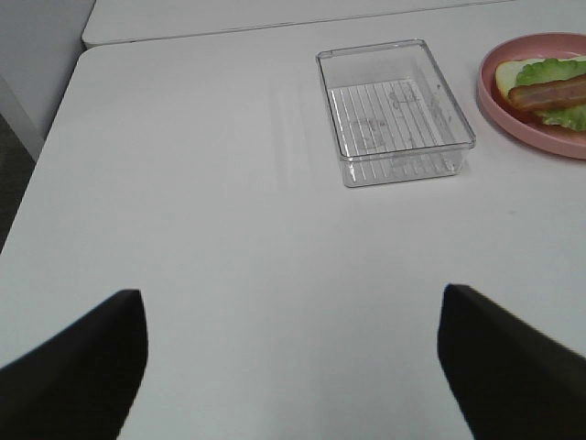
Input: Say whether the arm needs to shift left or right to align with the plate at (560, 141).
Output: Right
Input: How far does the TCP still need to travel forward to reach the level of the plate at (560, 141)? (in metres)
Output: 0.349 m
